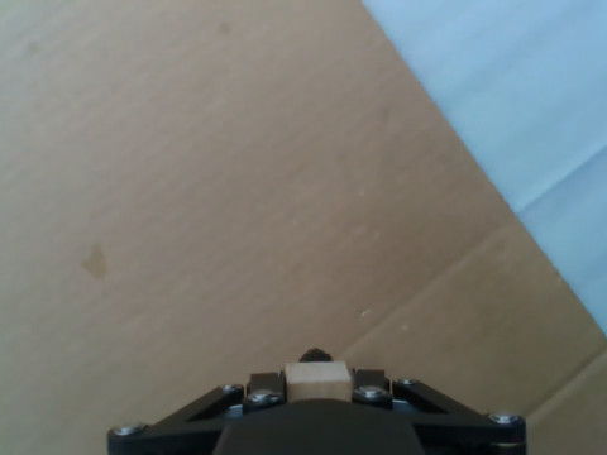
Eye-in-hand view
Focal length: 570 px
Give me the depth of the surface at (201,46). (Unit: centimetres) 28.8
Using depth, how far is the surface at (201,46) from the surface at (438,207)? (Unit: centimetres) 14.5
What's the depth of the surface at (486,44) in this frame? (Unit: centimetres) 29.8
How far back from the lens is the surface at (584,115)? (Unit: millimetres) 301
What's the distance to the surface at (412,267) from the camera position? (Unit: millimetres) 293
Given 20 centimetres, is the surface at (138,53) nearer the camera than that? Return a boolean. False
